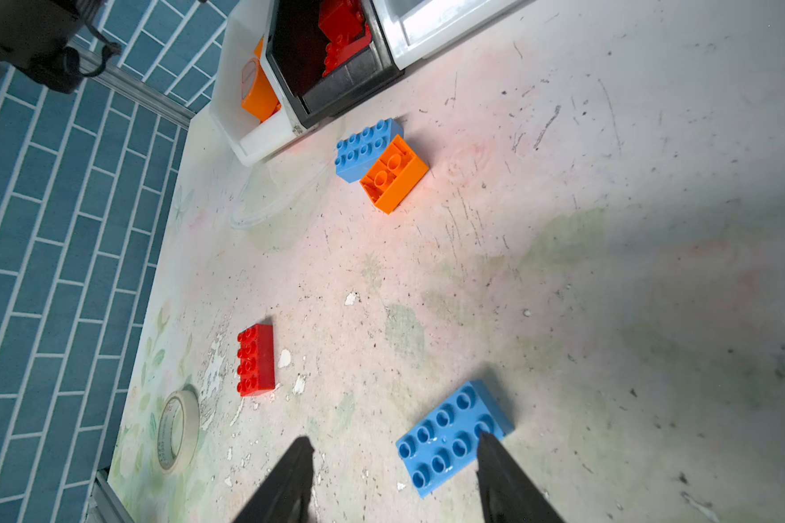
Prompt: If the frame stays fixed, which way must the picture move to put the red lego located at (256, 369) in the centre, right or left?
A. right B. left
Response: A

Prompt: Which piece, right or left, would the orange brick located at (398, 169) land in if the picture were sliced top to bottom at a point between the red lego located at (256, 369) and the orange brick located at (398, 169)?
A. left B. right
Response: B

